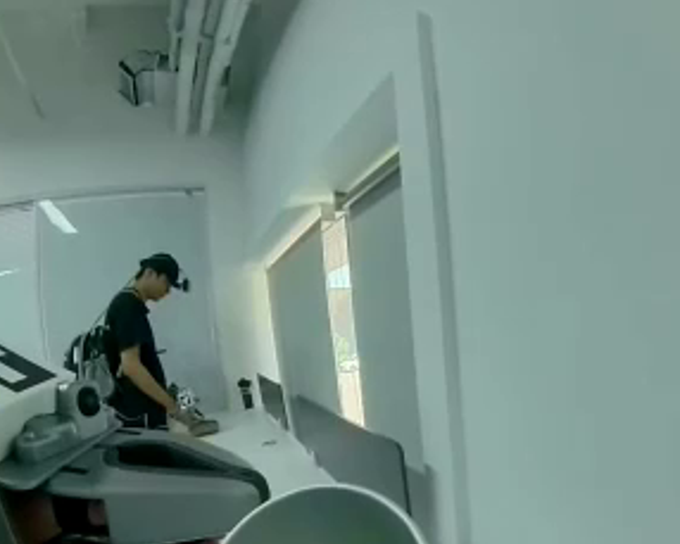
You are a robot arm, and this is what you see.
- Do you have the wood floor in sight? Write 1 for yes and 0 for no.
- 0
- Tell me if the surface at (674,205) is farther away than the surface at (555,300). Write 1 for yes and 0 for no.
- 0
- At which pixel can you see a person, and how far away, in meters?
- (146,352), 1.75 metres
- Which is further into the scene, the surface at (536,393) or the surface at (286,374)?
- the surface at (286,374)
